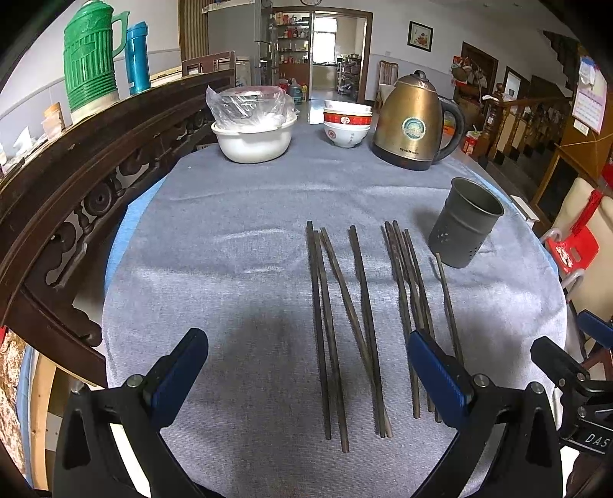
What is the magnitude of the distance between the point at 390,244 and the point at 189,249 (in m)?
0.291

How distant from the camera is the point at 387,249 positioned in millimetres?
328

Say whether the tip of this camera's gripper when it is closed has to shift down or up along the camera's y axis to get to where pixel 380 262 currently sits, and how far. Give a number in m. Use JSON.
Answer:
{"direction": "up", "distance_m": 0.036}

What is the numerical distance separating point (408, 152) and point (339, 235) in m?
0.307

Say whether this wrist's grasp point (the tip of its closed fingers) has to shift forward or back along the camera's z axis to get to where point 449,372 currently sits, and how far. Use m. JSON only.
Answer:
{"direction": "back", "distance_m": 0.061}

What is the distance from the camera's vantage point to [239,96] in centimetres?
35.1

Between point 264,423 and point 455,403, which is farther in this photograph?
point 264,423

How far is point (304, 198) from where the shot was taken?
1.312 feet

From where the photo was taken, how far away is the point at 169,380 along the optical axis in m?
0.067

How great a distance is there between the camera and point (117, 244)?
0.317m

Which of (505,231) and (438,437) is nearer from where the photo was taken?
(438,437)

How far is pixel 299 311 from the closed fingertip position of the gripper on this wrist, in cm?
13.1

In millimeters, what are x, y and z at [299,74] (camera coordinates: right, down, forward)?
(-120, -3369, 3218)

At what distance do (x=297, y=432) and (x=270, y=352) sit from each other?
8.7 cm

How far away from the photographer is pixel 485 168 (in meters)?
2.117

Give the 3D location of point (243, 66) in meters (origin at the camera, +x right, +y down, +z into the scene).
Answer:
(-0.589, -1.865, 1.585)

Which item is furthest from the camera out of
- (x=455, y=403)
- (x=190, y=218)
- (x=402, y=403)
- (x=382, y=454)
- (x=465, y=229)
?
(x=190, y=218)

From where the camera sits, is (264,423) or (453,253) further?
(453,253)

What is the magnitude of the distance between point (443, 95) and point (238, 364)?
5220 mm

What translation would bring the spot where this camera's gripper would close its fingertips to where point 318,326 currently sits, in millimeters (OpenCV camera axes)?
(14, 33, 115)

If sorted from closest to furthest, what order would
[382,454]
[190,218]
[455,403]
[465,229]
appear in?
[455,403] → [382,454] → [465,229] → [190,218]

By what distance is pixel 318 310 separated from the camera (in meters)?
0.260

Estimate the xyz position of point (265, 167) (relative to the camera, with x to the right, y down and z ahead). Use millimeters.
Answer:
(-87, -208, 475)

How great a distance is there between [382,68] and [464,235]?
452.1cm

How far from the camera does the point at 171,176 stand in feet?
1.506

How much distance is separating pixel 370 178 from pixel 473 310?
33.0 centimetres

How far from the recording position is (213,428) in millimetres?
167
